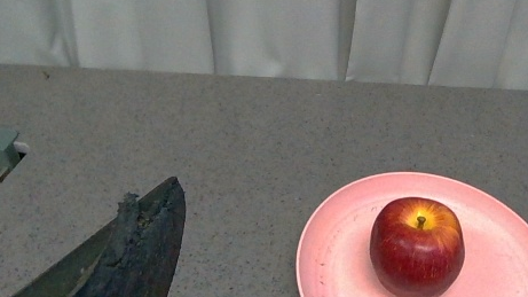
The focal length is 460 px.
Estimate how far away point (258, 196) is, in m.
0.487
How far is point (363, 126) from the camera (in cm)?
60.3
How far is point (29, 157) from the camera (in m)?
0.525
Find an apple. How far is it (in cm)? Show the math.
Pixel: (416, 239)
Edges: (369, 249), (464, 249)
Span in the image = 464 − 369 = 95 px
Real span ≈ 7.5 cm
Depth = focal length × real span ÷ span in the image = 460 × 7.5 ÷ 95 = 36.3 cm
